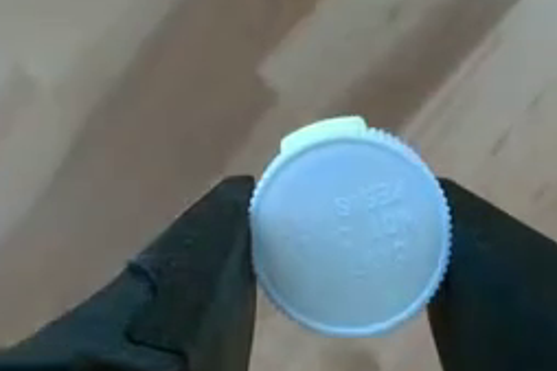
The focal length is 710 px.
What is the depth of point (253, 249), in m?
0.09
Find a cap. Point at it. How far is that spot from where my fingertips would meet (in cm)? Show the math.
Where the fingertips would meet: pixel (351, 213), depth ≈ 11.0 cm
Cap: pixel (351, 216), depth ≈ 8.7 cm
Forward = object depth − fingertip depth = 8.7 − 11.0 = -2.3 cm
Right of the fingertips ≈ -0.2 cm
Down from the fingertips ≈ -0.4 cm
Total distance = √(forward² + right² + down²) = √((-2.3)² + (-0.2)² + (-0.4)²) = 2.3 cm
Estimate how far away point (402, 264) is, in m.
0.09
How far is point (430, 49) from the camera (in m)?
0.22
